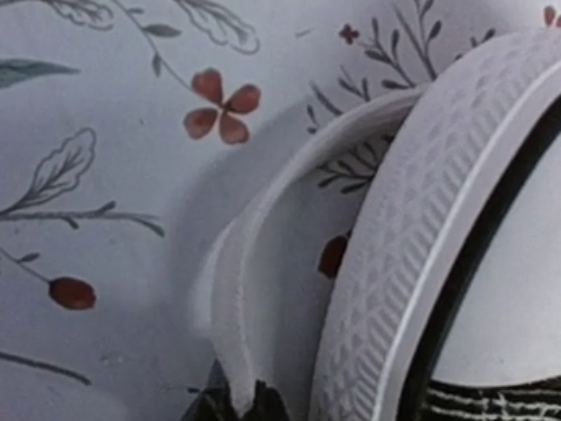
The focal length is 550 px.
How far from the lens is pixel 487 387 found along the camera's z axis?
0.080 metres

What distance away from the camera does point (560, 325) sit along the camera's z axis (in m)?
0.079

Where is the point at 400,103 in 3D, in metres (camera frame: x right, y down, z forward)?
(0.025, -0.021, 0.109)

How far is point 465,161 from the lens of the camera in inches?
3.14

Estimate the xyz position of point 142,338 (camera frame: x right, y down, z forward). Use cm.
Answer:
(-2.4, 2.3, 9.5)

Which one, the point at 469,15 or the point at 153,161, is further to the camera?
the point at 469,15

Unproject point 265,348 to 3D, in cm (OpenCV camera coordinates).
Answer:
(-0.3, 2.6, 10.4)

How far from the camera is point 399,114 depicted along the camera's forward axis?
4.30 inches

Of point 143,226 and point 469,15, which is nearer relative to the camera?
point 143,226

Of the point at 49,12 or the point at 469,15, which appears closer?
the point at 49,12

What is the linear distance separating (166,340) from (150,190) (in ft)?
0.089

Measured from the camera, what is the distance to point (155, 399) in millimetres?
97

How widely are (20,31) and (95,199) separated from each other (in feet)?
0.103

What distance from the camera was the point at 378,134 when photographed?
109 mm

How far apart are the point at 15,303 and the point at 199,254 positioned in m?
0.033

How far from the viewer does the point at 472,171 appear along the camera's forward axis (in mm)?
79

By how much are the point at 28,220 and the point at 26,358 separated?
0.025 m

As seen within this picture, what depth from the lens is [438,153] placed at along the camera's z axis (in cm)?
8.4

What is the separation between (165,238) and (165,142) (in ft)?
0.055

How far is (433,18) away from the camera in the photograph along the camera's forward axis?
0.370 ft
